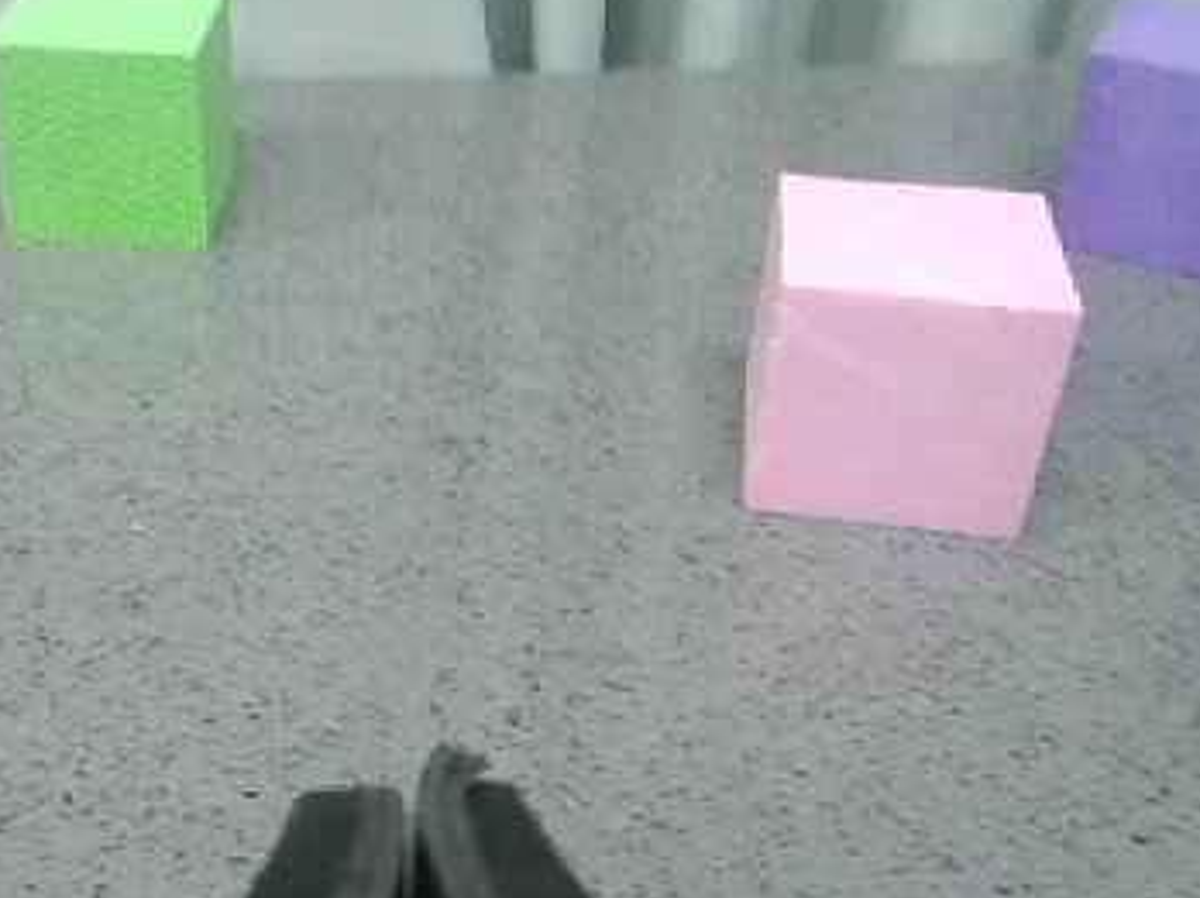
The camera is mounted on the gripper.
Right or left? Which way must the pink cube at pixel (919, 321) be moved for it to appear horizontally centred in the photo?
left
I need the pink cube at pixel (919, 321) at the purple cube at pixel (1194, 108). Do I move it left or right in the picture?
right
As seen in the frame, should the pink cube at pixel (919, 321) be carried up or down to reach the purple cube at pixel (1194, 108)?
up
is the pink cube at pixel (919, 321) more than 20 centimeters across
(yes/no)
no
